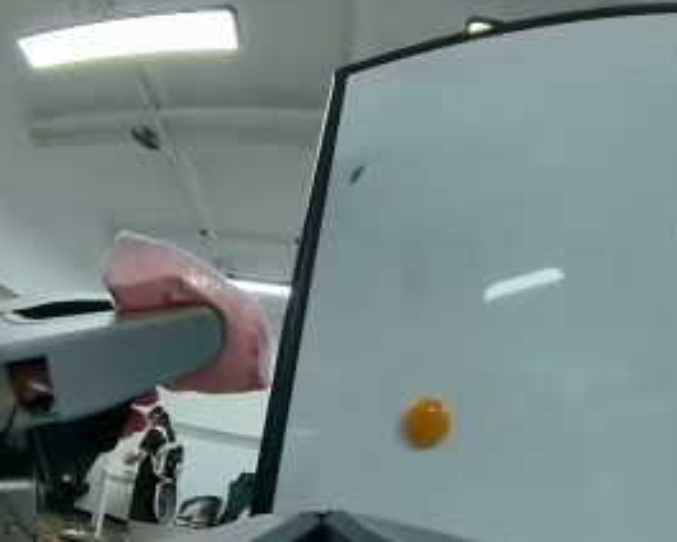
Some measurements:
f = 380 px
Of the surface at <197, 425> and the surface at <338, 269>, the camera is farther from the surface at <197, 425>.
For the surface at <578, 451> versus the surface at <537, 361>, the deeper object is the surface at <537, 361>.
The extra depth of the surface at <256, 410> over the surface at <67, 29> is 3.1 m.
From the surface at <67, 29> to the surface at <197, 425> it is 4.4 m.
Measured from the camera, the surface at <412, 6> is 2.1 m away.
